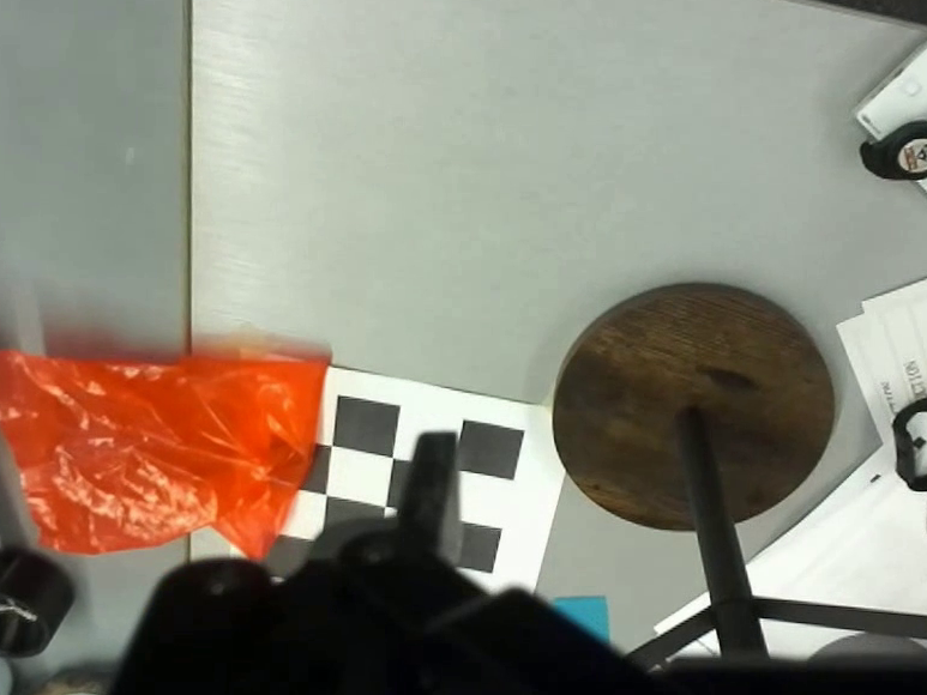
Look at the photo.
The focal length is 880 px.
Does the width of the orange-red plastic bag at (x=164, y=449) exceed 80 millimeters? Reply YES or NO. YES
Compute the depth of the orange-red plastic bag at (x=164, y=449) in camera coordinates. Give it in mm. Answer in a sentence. The orange-red plastic bag at (x=164, y=449) lies at roughly 557 millimeters from the camera.
